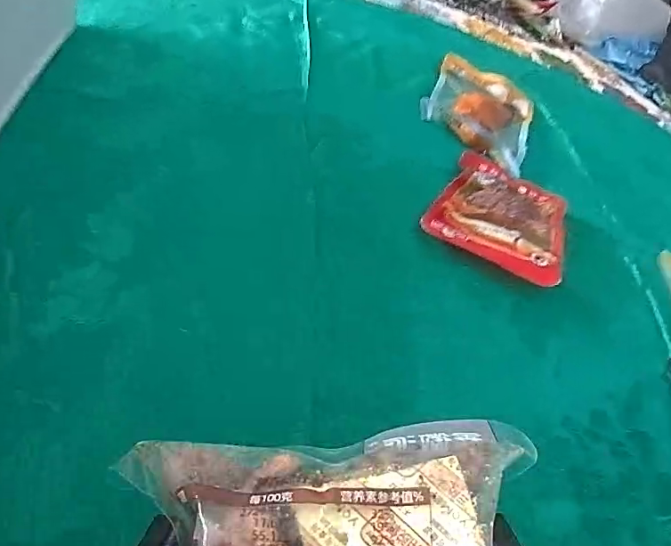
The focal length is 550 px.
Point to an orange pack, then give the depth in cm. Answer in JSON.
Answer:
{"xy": [480, 107], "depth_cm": 38.0}

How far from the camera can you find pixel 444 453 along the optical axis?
0.114 meters

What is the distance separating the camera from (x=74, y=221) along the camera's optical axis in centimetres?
21.4

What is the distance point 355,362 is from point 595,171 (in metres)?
0.333

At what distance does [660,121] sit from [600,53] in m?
0.301

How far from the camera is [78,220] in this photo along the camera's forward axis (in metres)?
0.215

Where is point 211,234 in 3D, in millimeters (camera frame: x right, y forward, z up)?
(-53, 231, 17)

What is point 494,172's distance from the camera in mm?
332

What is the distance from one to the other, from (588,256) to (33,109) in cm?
33.9

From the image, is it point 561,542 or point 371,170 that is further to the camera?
point 371,170

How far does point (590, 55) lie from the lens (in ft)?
3.788

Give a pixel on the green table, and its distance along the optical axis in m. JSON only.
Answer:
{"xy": [186, 263], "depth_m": 0.216}

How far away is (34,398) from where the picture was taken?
156mm

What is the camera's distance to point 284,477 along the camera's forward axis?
0.362 feet

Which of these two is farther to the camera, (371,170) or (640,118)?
(640,118)

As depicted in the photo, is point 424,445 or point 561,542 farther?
point 561,542

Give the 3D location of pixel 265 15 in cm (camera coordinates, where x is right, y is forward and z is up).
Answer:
(-5.7, 43.1, 22.4)

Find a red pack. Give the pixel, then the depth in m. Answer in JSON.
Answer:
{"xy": [497, 218], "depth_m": 0.294}

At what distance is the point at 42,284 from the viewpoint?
0.615ft

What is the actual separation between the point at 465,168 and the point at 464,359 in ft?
0.484
